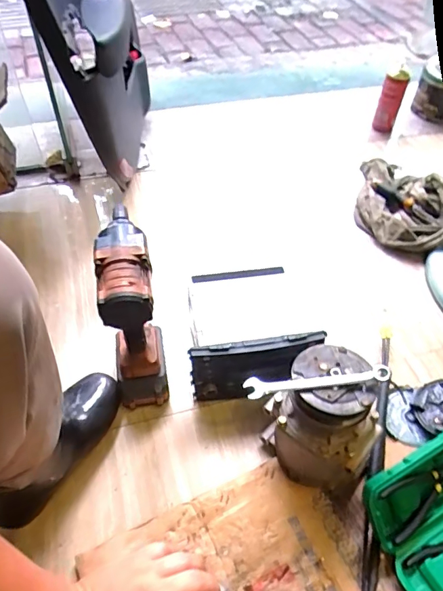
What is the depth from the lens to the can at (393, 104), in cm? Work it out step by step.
Opposite edges: (401, 67), (378, 132)
Physical span across the view ~ 20.4 cm
Span in pixels = sqrt((401 - 378)**2 + (132 - 67)**2) = 69 px
Focal length ~ 450 px
Depth = focal length * physical span / span in pixels = 450 * 20.4 / 69 = 133.0 cm
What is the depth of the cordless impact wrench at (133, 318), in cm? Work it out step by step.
Opposite edges: (114, 208), (144, 406)
Physical span across the view ~ 30.1 cm
Span in pixels = sqrt((144 - 114)**2 + (406 - 208)**2) = 200 px
Depth = focal length * physical span / span in pixels = 450 * 30.1 / 200 = 67.7 cm
